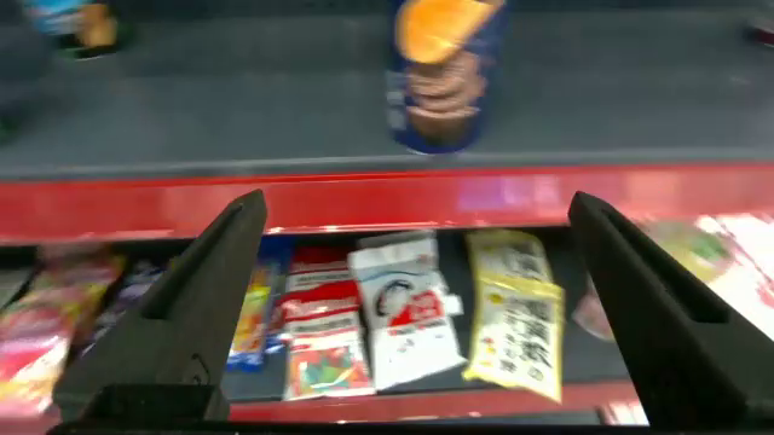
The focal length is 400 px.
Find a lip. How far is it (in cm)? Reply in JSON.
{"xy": [398, 198], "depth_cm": 26.6}
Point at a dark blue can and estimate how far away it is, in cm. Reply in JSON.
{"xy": [442, 73], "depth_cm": 22.9}
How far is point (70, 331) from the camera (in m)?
0.596
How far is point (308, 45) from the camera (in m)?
0.409
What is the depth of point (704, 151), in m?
0.272
